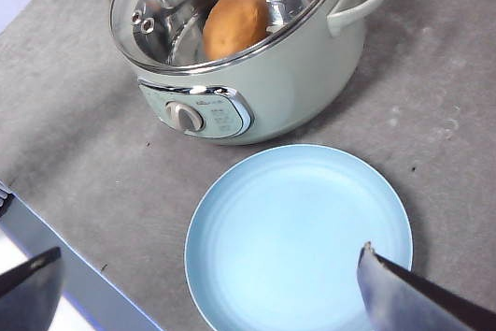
**Teleop check — nudging the hand 600 millimetres forward, would it still be short of the potato @ [235, 22]?**
No.

**Can you see if the potato @ [235, 22] is left of the fingertips?**
No.

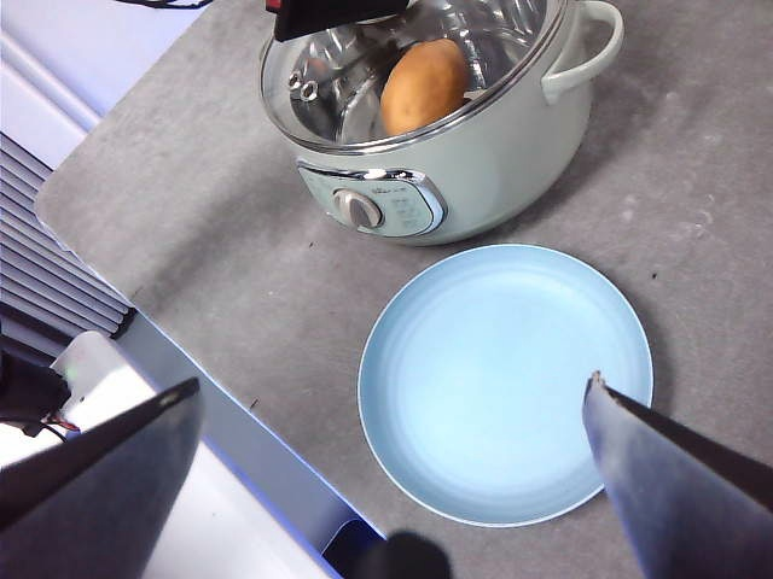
**Teleop check — nudging the hand 580 millimetres forward, would it still be short of the potato @ [423, 85]?**
No.

**Can you see if the potato @ [423, 85] is left of the fingertips?**
No.

